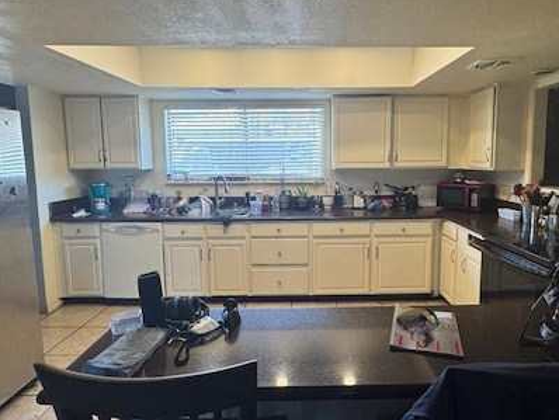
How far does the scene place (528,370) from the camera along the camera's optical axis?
0.61 m

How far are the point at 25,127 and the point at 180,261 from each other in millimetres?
1819

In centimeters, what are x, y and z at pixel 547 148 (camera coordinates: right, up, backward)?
(237, 55, -293)

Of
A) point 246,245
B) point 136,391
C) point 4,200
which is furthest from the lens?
point 246,245

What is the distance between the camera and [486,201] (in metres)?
3.56

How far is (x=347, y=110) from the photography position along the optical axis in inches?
145

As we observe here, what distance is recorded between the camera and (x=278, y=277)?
3.68 meters

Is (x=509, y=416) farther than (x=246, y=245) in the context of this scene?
No

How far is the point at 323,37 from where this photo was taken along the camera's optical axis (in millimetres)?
1819

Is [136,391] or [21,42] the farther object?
[21,42]

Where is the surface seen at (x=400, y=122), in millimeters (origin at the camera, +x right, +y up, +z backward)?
(1297, 923, -3643)

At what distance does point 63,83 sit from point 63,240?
1.53 metres

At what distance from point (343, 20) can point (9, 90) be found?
125 inches

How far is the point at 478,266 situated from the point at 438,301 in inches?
36.8

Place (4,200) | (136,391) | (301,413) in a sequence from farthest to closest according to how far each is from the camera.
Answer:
(4,200), (301,413), (136,391)

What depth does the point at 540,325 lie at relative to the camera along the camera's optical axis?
1180mm

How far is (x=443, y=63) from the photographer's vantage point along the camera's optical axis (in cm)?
247

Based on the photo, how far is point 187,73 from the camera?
11.5 feet

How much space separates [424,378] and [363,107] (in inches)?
124

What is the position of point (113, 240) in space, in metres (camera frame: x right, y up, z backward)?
(-1.62, -0.30, -3.78)

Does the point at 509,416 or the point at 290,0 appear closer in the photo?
the point at 509,416

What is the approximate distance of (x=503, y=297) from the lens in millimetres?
2293

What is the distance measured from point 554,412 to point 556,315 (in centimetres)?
65
